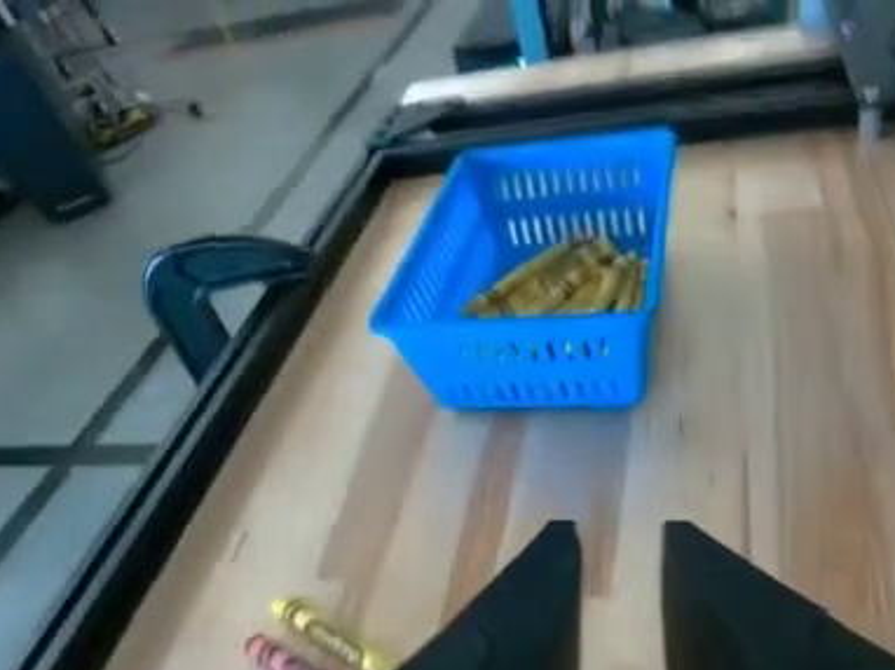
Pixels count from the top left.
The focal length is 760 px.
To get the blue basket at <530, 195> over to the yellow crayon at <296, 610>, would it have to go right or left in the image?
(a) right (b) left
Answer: b
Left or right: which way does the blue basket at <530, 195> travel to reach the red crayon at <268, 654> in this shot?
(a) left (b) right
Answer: a
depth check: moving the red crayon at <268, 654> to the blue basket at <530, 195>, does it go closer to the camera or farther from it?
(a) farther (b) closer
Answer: a
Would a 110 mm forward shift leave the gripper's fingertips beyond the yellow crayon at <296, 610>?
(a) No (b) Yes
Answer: a
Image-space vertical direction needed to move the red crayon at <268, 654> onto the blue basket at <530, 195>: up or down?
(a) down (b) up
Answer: b
